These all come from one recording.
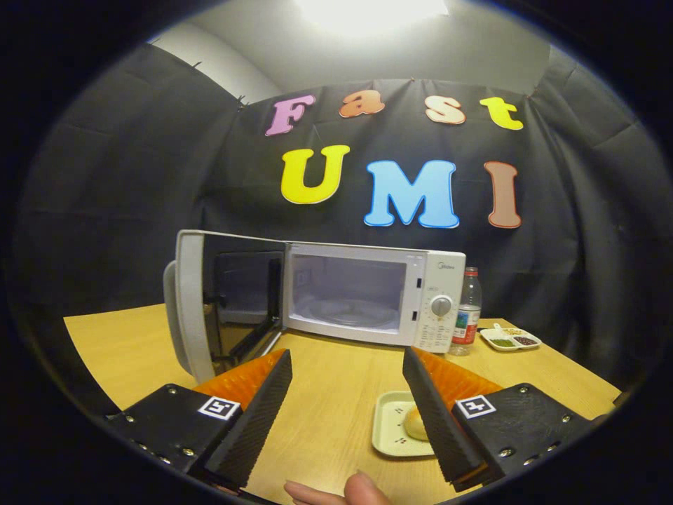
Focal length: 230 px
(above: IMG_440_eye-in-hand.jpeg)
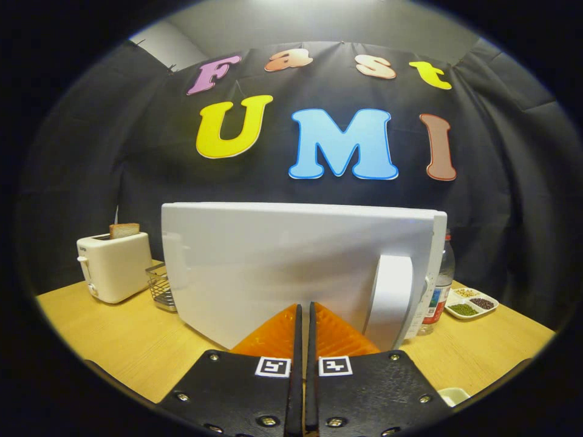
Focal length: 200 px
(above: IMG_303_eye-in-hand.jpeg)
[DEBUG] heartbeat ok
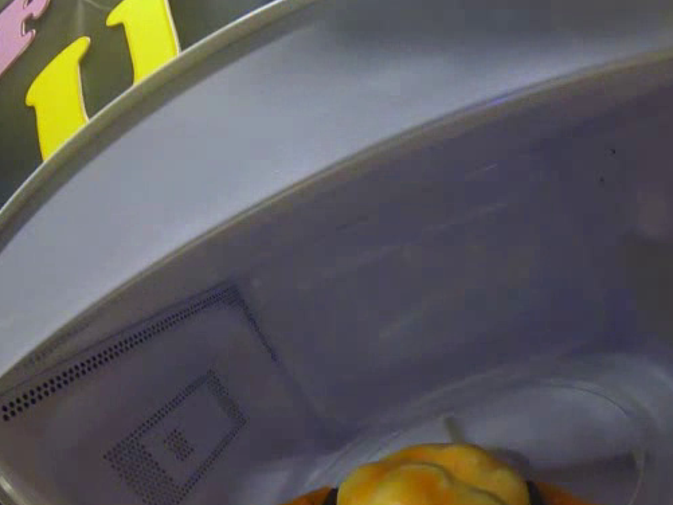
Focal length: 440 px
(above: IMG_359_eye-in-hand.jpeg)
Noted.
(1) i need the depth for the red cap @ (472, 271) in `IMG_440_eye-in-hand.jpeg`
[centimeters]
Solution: about 41.4 centimetres
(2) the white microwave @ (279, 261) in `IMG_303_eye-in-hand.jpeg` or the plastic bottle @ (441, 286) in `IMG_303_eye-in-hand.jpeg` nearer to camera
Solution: the white microwave
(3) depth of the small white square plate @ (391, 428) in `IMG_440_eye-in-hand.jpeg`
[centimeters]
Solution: about 18.5 centimetres
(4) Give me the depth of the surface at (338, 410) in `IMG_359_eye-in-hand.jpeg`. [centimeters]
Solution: about 28.7 centimetres
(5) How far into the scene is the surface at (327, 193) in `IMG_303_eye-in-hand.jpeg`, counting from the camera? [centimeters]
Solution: about 58.1 centimetres
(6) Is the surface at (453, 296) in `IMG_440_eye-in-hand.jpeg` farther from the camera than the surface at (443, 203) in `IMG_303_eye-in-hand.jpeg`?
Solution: no
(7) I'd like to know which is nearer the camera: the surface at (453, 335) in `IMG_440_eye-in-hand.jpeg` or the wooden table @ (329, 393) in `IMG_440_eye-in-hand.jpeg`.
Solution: the wooden table @ (329, 393) in `IMG_440_eye-in-hand.jpeg`
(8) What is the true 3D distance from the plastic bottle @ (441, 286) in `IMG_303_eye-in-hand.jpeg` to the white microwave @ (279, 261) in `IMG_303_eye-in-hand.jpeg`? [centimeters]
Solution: about 26.1 centimetres
